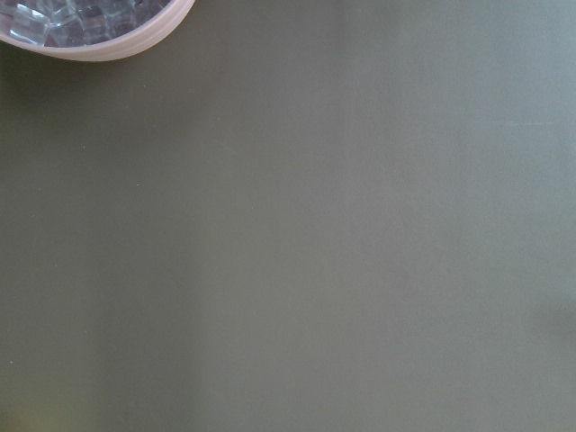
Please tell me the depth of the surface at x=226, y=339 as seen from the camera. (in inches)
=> Around 14.9 inches
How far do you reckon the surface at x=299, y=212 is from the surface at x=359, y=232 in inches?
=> Around 2.3 inches
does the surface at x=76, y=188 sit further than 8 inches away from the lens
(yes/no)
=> Yes
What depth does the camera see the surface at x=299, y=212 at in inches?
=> Around 15.0 inches
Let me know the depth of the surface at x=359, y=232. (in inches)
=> Around 15.1 inches
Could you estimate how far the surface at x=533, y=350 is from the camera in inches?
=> Around 15.4 inches
